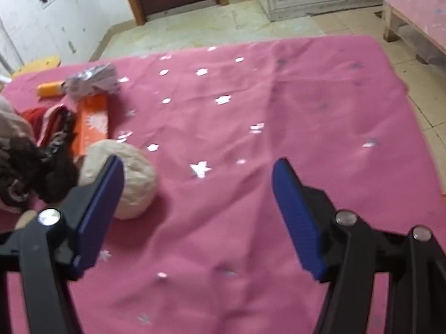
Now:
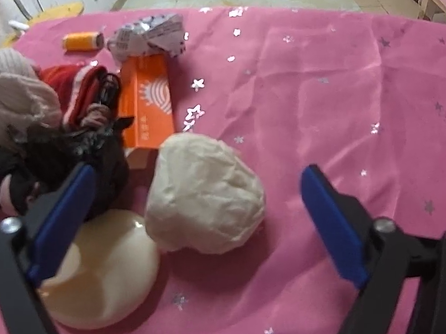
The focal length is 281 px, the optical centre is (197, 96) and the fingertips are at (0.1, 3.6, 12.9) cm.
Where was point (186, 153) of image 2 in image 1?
[101, 149]
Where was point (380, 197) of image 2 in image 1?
[252, 178]
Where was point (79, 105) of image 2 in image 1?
[48, 134]
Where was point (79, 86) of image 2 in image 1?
[47, 120]
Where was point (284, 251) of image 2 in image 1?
[176, 217]
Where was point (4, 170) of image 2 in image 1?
out of view
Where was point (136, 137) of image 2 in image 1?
[81, 149]
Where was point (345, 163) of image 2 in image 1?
[227, 156]
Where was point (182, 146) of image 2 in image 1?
[99, 145]
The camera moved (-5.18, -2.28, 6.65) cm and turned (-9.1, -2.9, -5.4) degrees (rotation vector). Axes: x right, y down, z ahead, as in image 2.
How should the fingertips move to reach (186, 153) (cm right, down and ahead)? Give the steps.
Match in image 1: (101, 149)
Lens distortion: too large to triangulate
Depth: about 11.8 cm
Right of the camera = (x - centre x) * depth / focal length = (186 - 197) * 11.8 / 281 = -0.5 cm
Down from the camera = (y - centre y) * depth / focal length = (153 - 96) * 11.8 / 281 = 2.4 cm
From the fingertips = (right, down, depth) - fingertips = (-0.5, 2.4, 11.8) - (0.1, 3.6, 12.9) = (-0.6, -1.2, -1.1) cm
Between the fingers? maybe
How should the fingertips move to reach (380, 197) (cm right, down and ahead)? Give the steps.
Match in image 1: (252, 178)
Lens distortion: too large to triangulate
Depth: about 11.6 cm
Right of the camera: about 9.5 cm
Down from the camera: about 5.3 cm
From the fingertips = (right, down, depth) - fingertips = (9.5, 5.3, 11.6) - (0.1, 3.6, 12.9) = (9.4, 1.7, -1.3) cm
Between the fingers? no
